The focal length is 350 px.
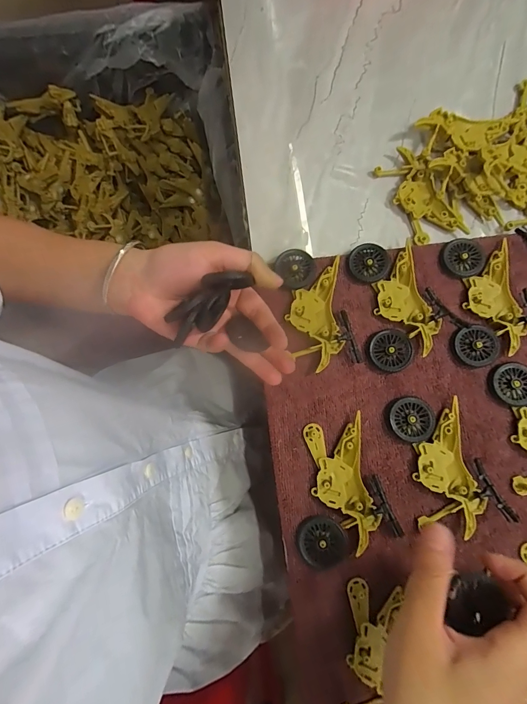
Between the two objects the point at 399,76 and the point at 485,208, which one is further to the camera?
the point at 399,76

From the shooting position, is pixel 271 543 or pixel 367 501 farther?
pixel 271 543

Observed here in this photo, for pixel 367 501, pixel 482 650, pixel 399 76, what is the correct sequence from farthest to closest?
1. pixel 399 76
2. pixel 367 501
3. pixel 482 650

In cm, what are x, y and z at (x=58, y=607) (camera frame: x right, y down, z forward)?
(-9.6, 12.0, 16.6)

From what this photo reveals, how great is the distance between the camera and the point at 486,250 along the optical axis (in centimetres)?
31.9

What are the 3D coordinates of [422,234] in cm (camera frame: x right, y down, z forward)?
(15.2, -11.2, 32.9)

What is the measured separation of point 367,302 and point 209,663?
1.339ft

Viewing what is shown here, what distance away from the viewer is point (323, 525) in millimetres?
281

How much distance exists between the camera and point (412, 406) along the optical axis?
0.297 meters

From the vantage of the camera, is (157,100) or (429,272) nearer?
(429,272)

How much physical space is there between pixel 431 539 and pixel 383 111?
0.392 meters

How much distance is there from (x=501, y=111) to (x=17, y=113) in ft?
2.343

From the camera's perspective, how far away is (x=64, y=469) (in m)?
0.194

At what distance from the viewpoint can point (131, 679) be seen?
18.3 centimetres

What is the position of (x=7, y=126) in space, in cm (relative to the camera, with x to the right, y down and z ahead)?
(-42.2, -37.2, 57.6)

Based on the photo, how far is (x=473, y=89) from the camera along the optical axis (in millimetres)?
363

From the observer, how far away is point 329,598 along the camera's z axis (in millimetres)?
275

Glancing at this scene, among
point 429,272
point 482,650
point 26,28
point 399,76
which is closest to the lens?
point 482,650

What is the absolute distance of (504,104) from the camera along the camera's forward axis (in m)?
0.361

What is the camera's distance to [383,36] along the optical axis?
37.5cm

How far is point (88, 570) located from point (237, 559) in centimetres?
20.6

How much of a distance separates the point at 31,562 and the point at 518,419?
35.1cm

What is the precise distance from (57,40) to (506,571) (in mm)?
787
